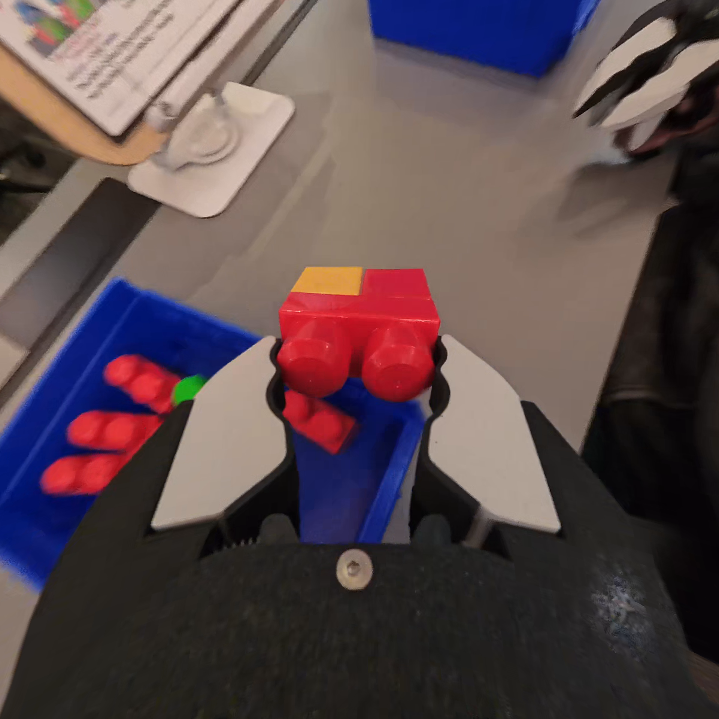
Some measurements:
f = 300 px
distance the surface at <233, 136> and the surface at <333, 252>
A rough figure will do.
24 cm.
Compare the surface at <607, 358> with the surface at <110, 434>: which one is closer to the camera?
The surface at <110, 434>.
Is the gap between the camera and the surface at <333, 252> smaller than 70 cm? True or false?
True.
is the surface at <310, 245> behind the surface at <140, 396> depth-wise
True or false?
True.
